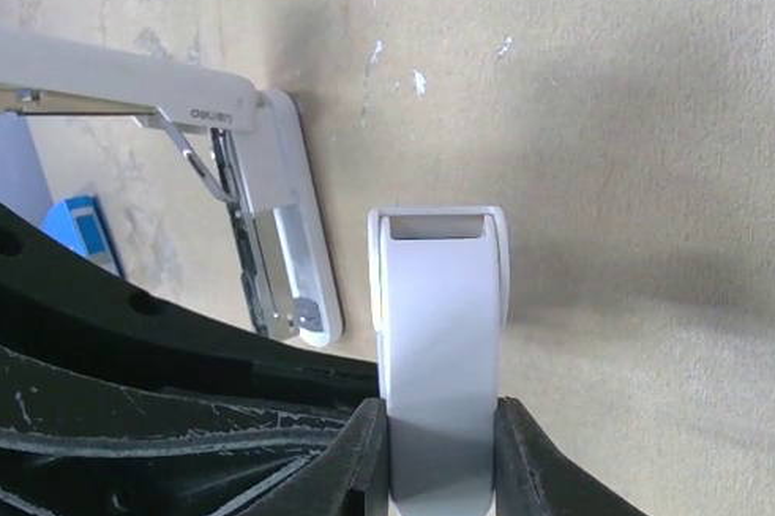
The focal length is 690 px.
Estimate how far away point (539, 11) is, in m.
0.172
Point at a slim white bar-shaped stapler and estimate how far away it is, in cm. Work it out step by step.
Location: (436, 246)
Edge pixels: (379, 370), (496, 370)
Size in pixels = 496 - 379 = 117 px
Actual size ≈ 2.2 cm
Depth = focal length * actual size / size in pixels = 690 * 2.2 / 117 = 13.0 cm
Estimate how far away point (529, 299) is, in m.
0.208
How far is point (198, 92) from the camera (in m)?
0.235
